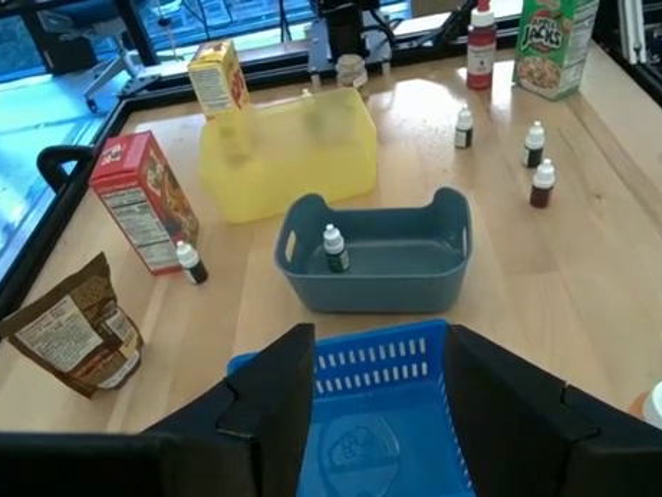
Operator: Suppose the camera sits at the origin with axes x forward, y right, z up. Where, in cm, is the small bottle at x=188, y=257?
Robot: 43.3, -13.6, 0.5
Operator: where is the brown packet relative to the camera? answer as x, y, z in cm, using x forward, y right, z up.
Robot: 34.1, -19.3, -5.0
